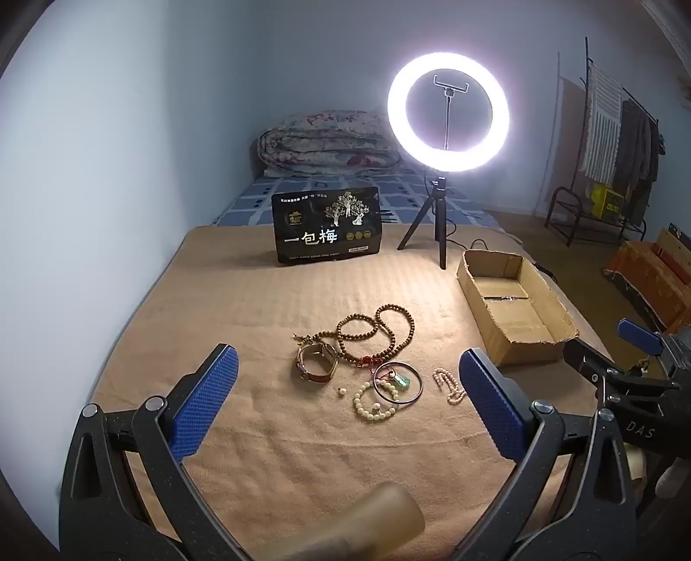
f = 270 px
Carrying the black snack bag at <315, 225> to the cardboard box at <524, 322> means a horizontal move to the right in the frame.
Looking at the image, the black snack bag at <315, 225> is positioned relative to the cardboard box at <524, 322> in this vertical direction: up.
